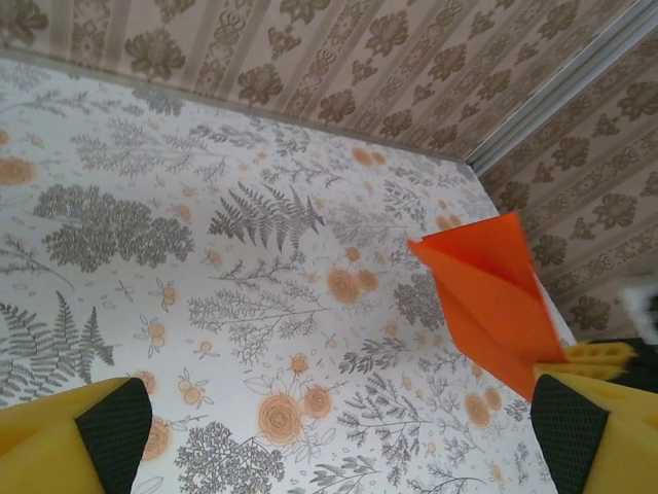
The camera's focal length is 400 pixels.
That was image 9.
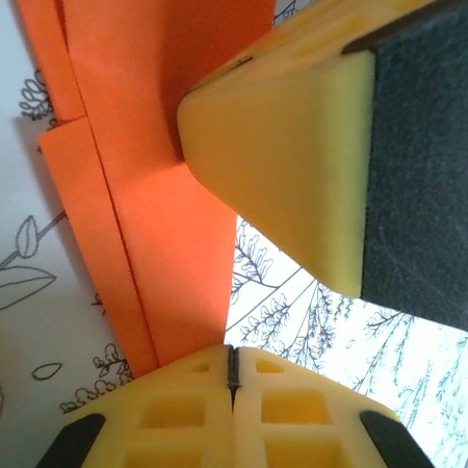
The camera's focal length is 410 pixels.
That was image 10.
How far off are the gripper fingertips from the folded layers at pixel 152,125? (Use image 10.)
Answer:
Approximately 5.7cm
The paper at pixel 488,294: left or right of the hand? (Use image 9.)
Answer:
Right
